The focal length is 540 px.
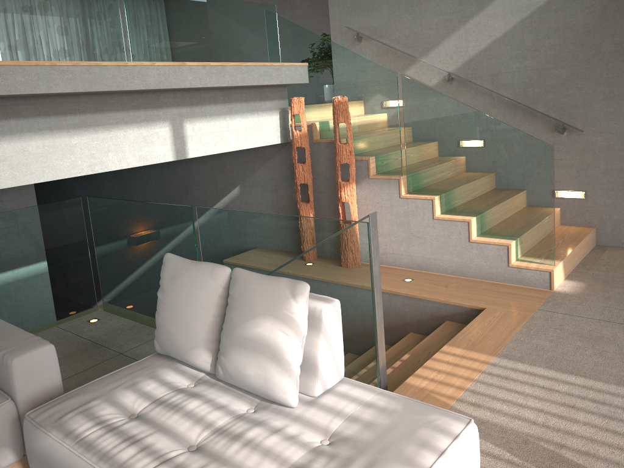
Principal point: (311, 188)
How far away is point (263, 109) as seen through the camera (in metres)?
5.25

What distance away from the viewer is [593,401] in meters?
2.70

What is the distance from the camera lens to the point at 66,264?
4.31m

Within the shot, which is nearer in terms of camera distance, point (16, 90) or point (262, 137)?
point (16, 90)

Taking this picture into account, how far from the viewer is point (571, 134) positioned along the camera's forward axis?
17.1 ft

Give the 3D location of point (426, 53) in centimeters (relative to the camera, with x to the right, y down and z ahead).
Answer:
(127, -151, 600)

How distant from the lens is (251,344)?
223 centimetres

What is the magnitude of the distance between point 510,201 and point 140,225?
2.89 metres

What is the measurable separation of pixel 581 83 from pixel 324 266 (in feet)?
11.8

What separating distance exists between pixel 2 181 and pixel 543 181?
3.83 meters

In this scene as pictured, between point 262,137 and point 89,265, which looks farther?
point 262,137

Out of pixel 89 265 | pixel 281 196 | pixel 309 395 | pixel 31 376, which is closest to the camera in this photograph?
pixel 309 395

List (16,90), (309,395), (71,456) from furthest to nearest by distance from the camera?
(16,90)
(309,395)
(71,456)

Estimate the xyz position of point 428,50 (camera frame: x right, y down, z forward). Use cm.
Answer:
(129, -153, 597)

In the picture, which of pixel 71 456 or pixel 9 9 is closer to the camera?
pixel 71 456

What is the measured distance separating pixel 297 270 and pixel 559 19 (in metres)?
3.79

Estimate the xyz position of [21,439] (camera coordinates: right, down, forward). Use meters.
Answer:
(-1.31, 1.13, 2.42)

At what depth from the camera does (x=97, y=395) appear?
92.1 inches

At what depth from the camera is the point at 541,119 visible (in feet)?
17.6

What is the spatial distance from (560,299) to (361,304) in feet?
6.59

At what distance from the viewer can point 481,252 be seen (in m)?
4.49

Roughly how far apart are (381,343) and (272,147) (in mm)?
3174

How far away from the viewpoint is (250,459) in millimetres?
1838
